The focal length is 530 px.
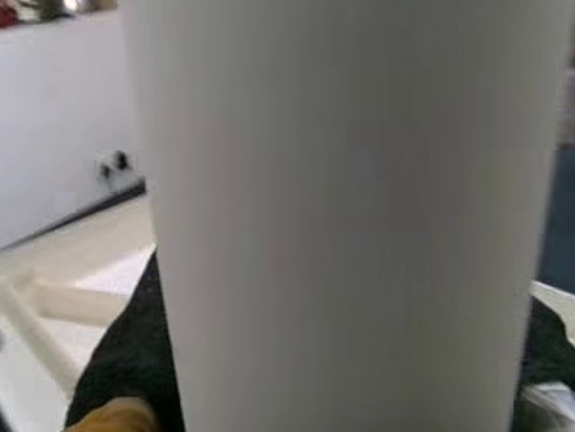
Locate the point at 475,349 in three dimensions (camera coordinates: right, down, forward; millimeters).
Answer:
(21, 15, 60)

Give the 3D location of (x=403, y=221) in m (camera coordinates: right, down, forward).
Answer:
(0.012, 0.001, 0.054)

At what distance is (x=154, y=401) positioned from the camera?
0.065 metres

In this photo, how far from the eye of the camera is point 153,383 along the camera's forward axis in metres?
0.066

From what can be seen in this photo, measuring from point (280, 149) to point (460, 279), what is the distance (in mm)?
23

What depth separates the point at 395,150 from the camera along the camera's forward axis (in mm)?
52

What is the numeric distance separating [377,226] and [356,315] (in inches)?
0.41

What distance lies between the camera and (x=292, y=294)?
2.28 inches

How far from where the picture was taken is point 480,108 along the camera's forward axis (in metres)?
0.052

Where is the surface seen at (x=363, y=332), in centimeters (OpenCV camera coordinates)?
(0.8, 1.3, 5.8)

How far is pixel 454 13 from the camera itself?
4.9 cm

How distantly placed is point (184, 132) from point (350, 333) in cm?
2.8

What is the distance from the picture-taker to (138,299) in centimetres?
8.2

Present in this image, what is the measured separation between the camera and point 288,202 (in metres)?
0.056

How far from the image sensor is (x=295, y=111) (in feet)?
0.172

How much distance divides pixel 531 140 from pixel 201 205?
0.036 meters
